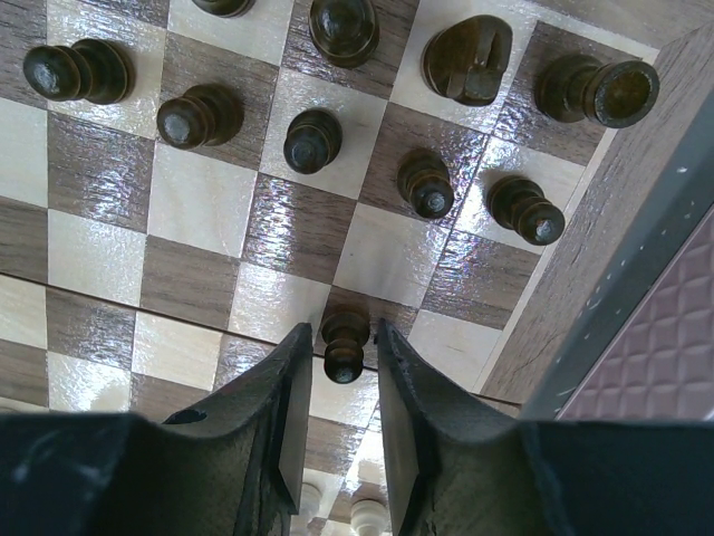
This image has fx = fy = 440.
> Which is at less depth: the spot at (393, 429) or the spot at (136, 107)?
the spot at (393, 429)
> Is the spot at (55, 383) further away from the camera than the spot at (441, 91)?
yes
> Could you tell me how far apart the spot at (136, 107) and the spot at (508, 274) really are?
12.3 centimetres
